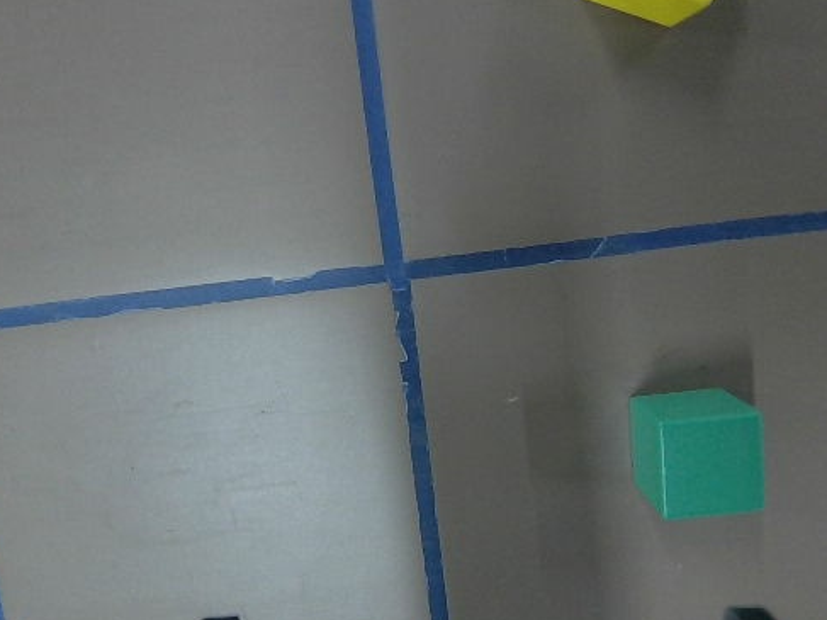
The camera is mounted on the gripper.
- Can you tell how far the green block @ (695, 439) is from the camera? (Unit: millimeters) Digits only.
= 368
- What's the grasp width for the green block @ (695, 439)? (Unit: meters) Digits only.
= 0.07
